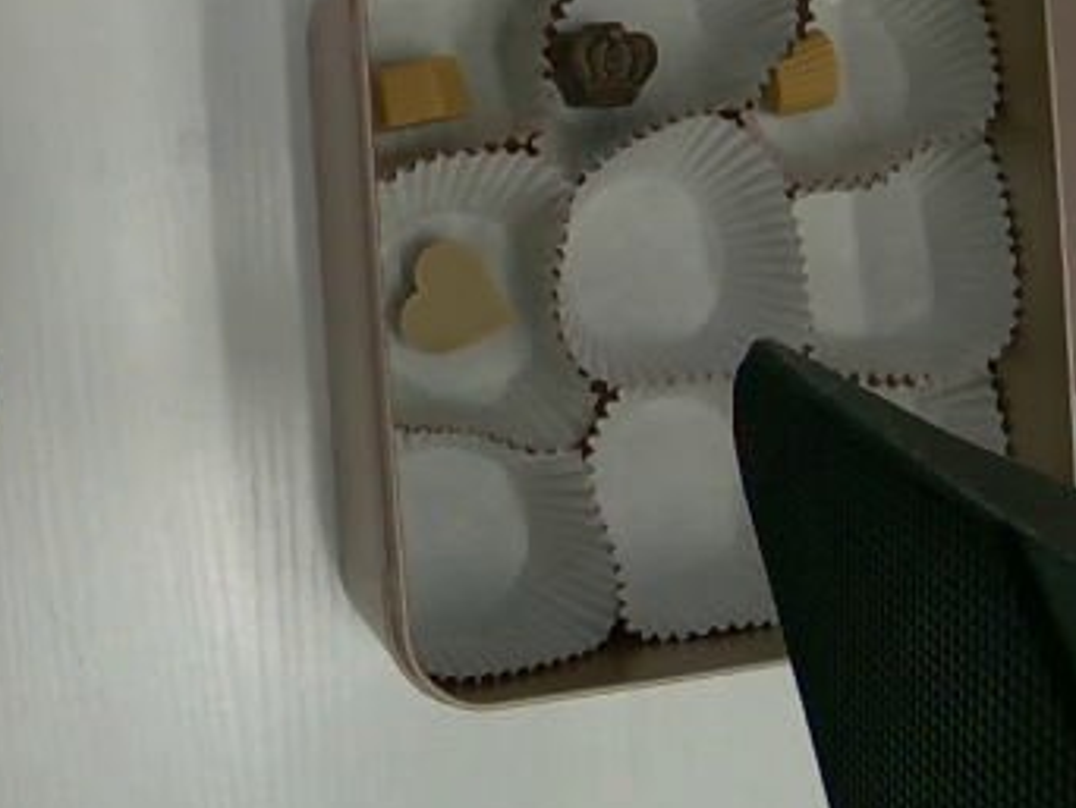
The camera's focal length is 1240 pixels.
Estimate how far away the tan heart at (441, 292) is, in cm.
32.4
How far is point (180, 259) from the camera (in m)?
0.318
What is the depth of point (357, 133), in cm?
29.0
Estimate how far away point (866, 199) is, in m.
0.357
